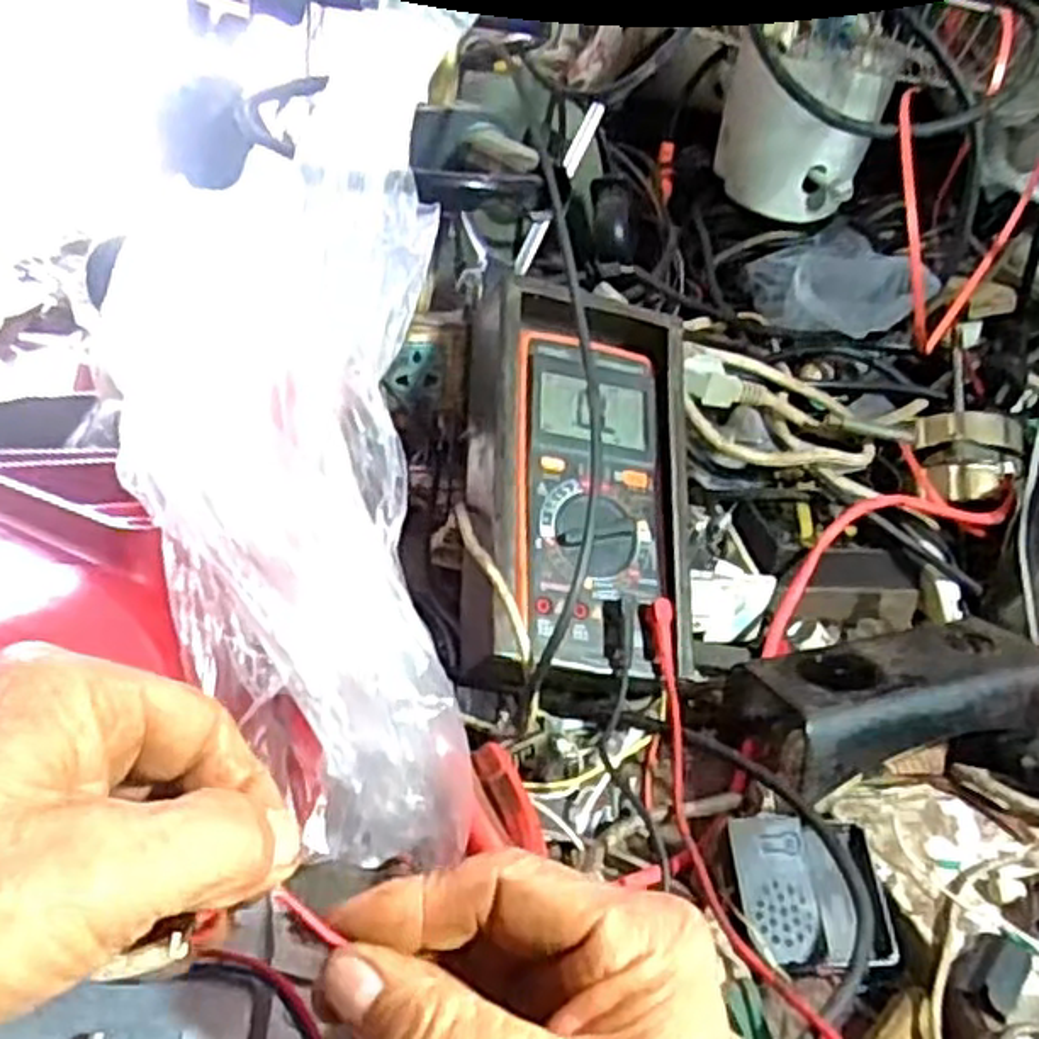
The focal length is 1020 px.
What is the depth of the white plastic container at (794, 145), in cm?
85.2
